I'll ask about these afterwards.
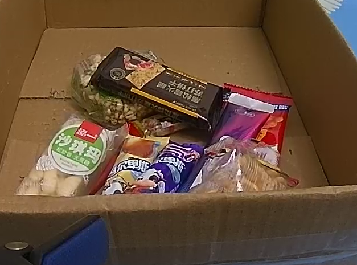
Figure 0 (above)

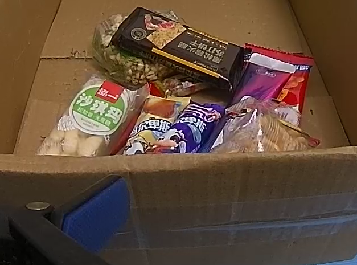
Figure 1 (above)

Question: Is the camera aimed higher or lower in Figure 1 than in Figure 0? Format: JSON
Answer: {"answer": "lower"}

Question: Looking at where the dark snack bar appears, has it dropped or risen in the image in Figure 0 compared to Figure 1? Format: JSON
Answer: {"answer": "dropped"}

